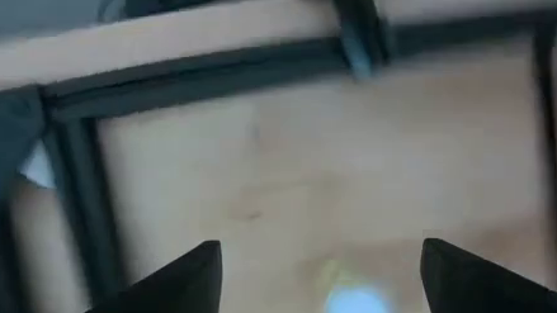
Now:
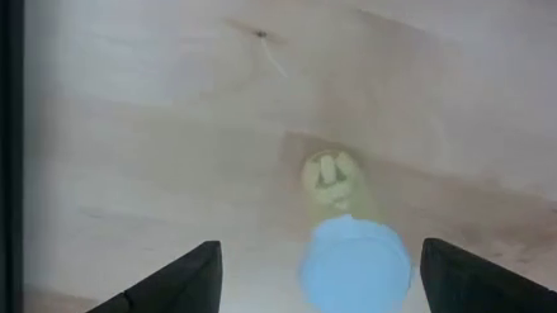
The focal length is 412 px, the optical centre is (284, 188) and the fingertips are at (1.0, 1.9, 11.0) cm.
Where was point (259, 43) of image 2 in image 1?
[255, 221]
